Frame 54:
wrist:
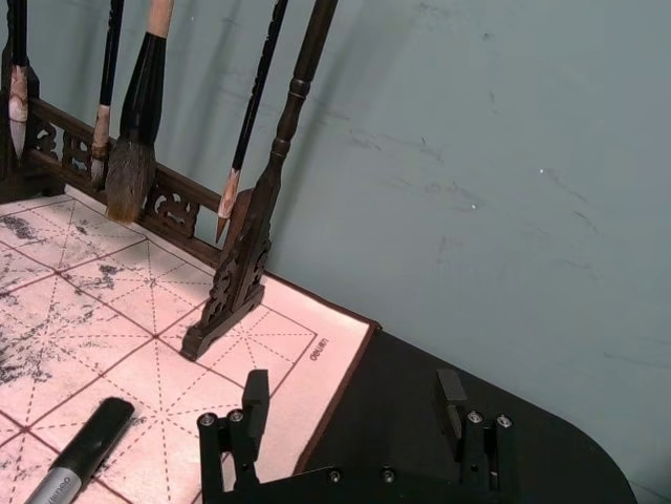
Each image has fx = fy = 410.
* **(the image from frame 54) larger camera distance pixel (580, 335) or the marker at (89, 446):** Pixel (580, 335).
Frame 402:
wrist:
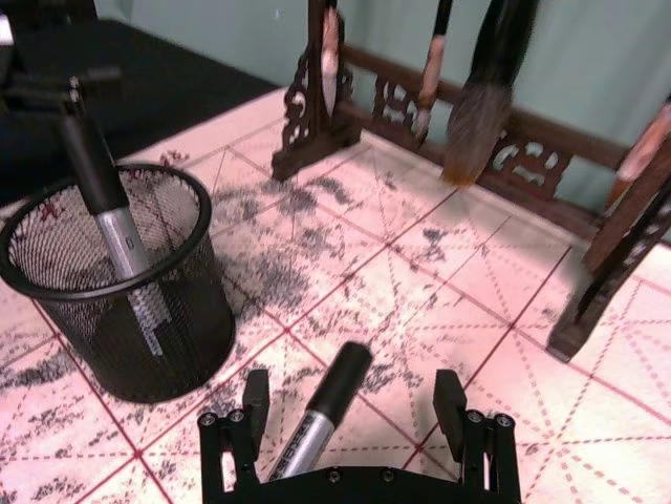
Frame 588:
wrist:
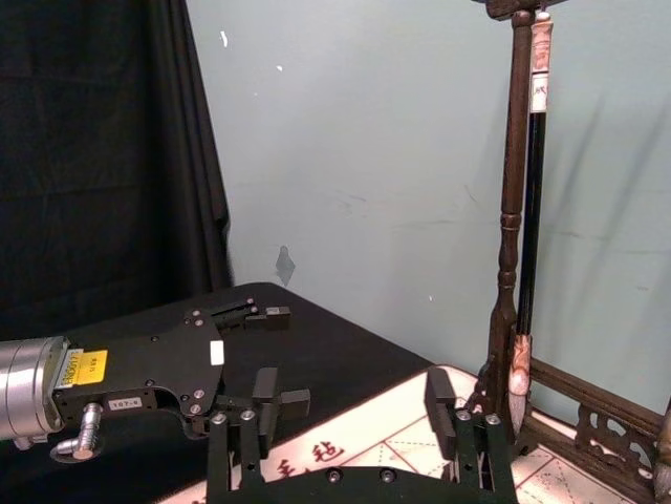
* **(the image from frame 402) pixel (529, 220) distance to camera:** 33.1 cm.
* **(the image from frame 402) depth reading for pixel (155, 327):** 18.2 cm.
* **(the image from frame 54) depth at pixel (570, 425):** 38.0 cm.
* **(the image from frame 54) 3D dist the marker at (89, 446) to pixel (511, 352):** 35.9 cm.
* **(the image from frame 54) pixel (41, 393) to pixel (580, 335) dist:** 42.8 cm.
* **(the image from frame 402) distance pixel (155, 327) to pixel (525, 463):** 18.9 cm.
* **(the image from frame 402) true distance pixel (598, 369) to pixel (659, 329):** 5.9 cm.
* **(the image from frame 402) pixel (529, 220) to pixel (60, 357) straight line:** 34.1 cm.
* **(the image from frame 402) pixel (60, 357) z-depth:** 23.7 cm.
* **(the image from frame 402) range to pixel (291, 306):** 26.7 cm.
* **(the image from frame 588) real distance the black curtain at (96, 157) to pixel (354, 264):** 54.6 cm.
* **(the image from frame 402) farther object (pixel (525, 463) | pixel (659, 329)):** Pixel (659, 329).
